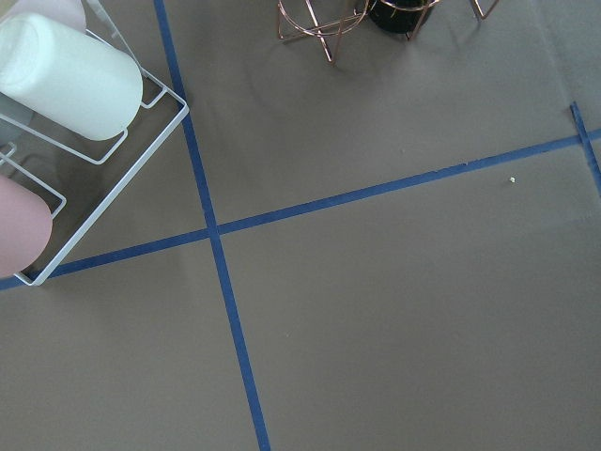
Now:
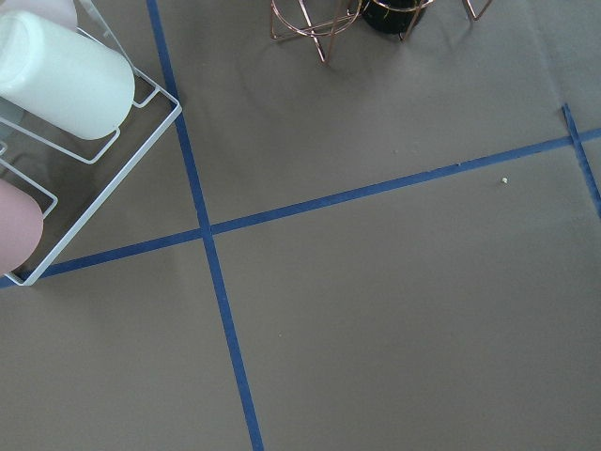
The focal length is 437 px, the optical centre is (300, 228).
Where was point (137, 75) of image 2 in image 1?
[145, 76]
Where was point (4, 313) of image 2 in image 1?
[13, 312]
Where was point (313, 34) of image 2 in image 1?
[319, 34]
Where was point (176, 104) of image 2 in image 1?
[183, 105]
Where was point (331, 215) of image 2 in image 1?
[338, 215]
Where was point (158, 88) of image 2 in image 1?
[165, 89]
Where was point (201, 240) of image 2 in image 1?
[208, 240]
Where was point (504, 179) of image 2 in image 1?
[512, 179]
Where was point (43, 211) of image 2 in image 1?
[52, 212]
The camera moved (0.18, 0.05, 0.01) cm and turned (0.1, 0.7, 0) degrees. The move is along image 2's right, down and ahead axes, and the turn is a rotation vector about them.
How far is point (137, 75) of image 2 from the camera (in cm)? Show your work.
Match in image 1: (145, 76)
Lens distortion: small
With the camera's turn undone = (145, 76) rotated by (-0.1, -0.7, 0) degrees = (139, 76)
Disparity in x = 139 - 137 = 2 px, too small to triangulate
Depth by eye ~ 43.8 cm
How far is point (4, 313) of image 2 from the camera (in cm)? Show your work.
Match in image 1: (13, 312)
Lens distortion: small
With the camera's turn undone = (13, 312) rotated by (-0.1, -0.7, 0) degrees = (5, 313)
Disparity in x = 5 - 4 = 1 px, too small to triangulate
Depth by eye ~ 40.4 cm
